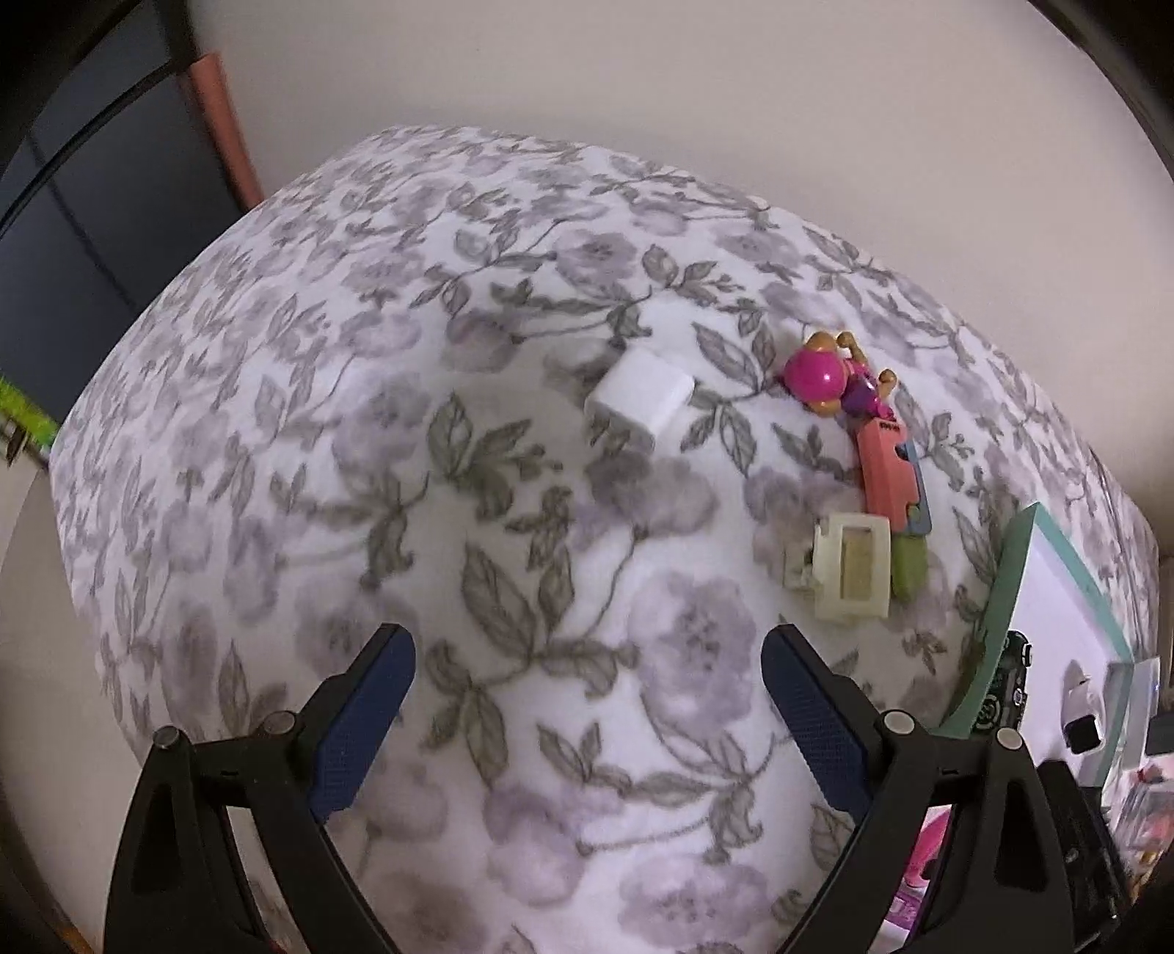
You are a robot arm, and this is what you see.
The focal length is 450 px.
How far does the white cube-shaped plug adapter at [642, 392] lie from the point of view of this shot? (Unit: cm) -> Its depth is about 21.9 centimetres.
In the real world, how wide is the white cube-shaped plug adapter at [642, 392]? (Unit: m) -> I'd put it at 0.040 metres.
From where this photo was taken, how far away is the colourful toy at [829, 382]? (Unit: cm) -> About 22.4 centimetres from the camera.
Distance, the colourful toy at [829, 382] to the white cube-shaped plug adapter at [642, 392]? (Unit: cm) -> Just about 11.1 centimetres.
